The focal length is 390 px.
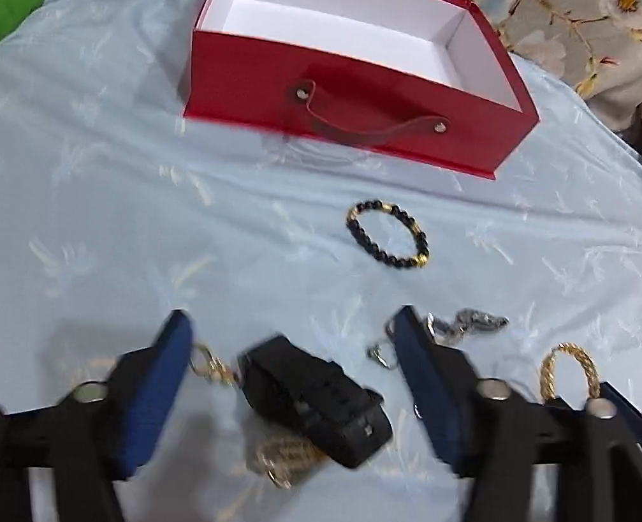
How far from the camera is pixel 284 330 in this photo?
233 mm

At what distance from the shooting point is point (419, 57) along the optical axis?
0.46m

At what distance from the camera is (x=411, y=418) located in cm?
22.2

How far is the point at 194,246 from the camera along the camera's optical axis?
245mm

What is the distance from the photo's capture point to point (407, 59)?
0.45 metres

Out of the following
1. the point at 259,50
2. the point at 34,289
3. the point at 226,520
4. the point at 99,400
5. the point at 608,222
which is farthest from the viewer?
the point at 608,222

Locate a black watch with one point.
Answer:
(316, 402)

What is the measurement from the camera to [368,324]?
0.25 metres

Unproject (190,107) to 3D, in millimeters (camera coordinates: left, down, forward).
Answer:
(115, -134, 314)

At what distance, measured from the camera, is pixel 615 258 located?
0.39m

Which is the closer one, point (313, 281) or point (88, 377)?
point (88, 377)

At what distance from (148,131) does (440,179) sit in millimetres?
271

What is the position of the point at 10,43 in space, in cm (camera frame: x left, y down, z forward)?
(37.3, -25.0, 30.6)

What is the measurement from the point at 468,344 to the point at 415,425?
76mm

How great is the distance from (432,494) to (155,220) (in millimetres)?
247

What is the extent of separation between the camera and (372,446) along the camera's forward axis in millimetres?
128

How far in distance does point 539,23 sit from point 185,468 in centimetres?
73.3

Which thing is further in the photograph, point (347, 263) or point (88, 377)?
point (347, 263)

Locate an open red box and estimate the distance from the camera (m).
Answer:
[354,103], 0.308 m
